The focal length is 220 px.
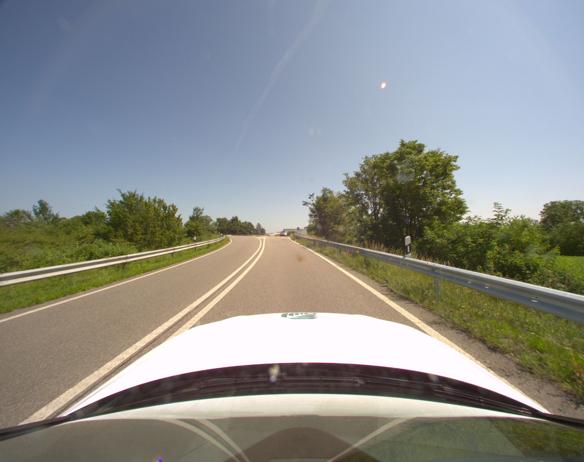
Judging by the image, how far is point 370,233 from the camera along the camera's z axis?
1726 cm

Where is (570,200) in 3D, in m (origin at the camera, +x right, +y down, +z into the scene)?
(71.25, -7.45, 56.83)

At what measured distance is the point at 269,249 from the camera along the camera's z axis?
715 inches

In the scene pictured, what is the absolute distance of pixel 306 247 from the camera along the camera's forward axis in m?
19.7

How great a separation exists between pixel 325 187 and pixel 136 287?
3175cm

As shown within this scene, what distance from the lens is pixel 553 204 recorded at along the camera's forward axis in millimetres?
58919

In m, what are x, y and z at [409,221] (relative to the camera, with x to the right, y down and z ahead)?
(7.36, -0.53, 14.20)

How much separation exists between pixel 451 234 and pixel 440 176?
14.0 ft

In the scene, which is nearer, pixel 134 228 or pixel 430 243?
pixel 430 243

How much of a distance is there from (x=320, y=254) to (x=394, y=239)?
5942 millimetres

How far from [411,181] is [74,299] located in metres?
14.2

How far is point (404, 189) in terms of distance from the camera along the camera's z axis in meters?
14.3

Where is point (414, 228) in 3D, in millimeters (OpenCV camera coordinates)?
(7764, -63, 14300)

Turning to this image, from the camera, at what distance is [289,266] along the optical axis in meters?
9.40

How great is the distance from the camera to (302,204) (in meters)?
36.9

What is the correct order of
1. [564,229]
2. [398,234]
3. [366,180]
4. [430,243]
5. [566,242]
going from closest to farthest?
1. [430,243]
2. [398,234]
3. [366,180]
4. [566,242]
5. [564,229]

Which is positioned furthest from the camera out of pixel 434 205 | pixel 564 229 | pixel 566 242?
pixel 564 229

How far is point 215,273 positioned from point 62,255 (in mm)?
8517

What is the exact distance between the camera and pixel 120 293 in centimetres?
597

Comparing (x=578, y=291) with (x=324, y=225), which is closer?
(x=578, y=291)

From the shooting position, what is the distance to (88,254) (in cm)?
1120

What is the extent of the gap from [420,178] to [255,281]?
12.0 metres

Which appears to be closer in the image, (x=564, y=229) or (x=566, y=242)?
(x=566, y=242)
